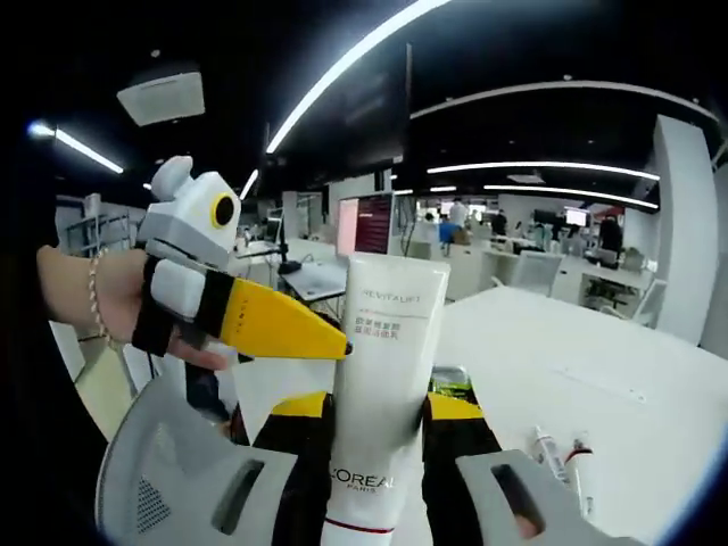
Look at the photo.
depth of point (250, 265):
156.6 cm
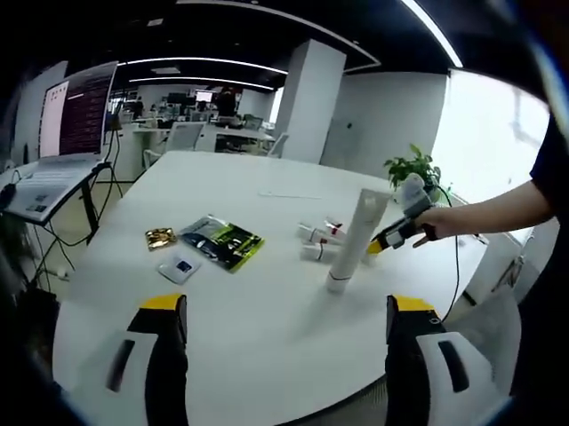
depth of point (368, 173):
304.1 cm
